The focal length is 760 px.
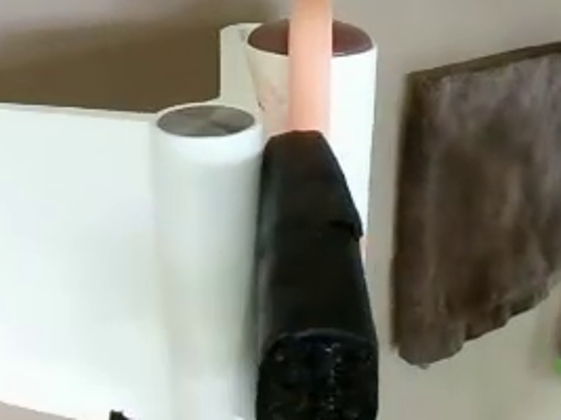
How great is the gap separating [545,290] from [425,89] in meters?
0.184

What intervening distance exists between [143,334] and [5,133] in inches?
2.65

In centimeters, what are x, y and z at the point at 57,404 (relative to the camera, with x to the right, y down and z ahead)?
(-7.2, 6.1, 23.1)

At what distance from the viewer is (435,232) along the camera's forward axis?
1.212ft

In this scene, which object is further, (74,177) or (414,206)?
(414,206)

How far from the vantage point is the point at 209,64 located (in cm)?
26.8

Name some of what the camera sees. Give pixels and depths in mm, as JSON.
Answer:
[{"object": "handle", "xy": [314, 400], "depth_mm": 119}]

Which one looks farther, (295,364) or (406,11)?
(406,11)

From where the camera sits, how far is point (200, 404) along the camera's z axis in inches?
7.70

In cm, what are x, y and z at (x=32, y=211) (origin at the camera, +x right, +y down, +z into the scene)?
(-6.9, 0.0, 20.2)

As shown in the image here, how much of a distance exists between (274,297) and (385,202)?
0.781 feet

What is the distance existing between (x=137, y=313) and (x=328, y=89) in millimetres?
82

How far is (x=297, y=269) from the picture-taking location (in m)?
0.131

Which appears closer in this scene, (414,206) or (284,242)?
(284,242)

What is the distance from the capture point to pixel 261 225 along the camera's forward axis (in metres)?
0.165

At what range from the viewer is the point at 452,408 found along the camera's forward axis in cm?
47.6

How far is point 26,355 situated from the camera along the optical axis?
226 millimetres

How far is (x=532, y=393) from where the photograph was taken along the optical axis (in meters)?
0.557
